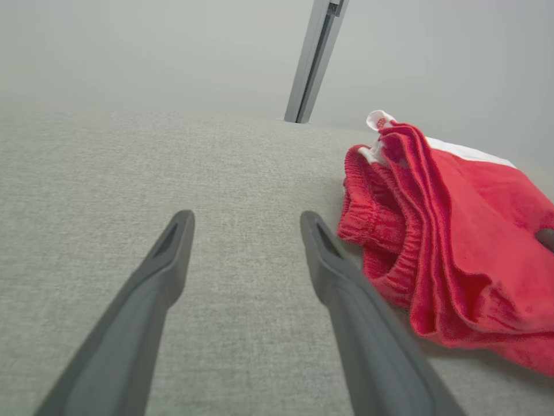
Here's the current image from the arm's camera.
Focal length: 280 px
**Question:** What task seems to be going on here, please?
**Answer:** The gripper seems to be handling or getting ready to handle the red cloth item.

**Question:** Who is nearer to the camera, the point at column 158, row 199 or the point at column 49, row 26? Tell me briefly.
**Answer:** It's the point at column 158, row 199.

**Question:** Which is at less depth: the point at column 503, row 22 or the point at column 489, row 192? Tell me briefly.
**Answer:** The point at column 489, row 192 is closest.

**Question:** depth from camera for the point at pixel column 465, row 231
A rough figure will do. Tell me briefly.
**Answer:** It's about 162 mm away.

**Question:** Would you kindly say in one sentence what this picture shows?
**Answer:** It shows two dark gripper fingers over a grey surface, with a crumpled red and white cloth item lying to the right.

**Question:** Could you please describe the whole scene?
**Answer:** A bunched-up red piece of fabric with some white parts and a gathered, elastic-looking edge lies at the right on a plain grey surface. Two dark grey gripper fingers reach in from the bottom of the view. A grey metal bar or post stands at the top, against a pale background.

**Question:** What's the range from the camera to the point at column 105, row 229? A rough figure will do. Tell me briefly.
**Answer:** Roughly 168 mm from the viewpoint.

